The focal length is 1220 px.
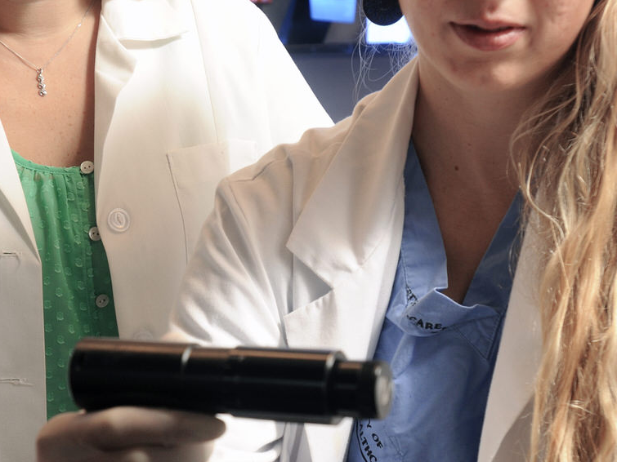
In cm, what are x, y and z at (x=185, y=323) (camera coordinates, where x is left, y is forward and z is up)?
(13, 126, -10)

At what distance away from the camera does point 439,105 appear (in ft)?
4.49

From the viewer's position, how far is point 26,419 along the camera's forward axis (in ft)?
4.92

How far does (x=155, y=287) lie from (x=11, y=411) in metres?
0.24

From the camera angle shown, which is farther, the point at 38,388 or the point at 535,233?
the point at 38,388

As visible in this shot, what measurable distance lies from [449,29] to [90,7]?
698 mm

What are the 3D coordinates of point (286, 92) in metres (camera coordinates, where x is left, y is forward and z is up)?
(0.03, 1.74, 0.20)

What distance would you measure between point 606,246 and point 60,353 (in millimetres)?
691

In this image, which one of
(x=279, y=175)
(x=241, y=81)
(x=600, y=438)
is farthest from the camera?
(x=241, y=81)

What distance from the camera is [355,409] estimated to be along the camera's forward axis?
672 mm

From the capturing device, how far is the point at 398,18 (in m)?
1.45

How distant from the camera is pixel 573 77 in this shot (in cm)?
128

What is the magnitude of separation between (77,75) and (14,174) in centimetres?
19

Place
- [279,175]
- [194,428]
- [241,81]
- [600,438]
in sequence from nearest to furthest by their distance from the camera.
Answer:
[194,428]
[600,438]
[279,175]
[241,81]

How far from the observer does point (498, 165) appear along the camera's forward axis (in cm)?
134

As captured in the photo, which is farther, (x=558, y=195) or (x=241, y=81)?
(x=241, y=81)

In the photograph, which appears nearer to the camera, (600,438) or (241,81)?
(600,438)

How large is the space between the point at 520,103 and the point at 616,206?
163 millimetres

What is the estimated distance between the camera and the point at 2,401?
150 centimetres

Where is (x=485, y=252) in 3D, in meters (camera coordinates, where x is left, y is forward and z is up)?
(-0.19, 1.32, -0.02)

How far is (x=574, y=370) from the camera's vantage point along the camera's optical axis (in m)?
1.14

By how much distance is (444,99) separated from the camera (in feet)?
4.46

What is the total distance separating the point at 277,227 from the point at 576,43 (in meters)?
0.37
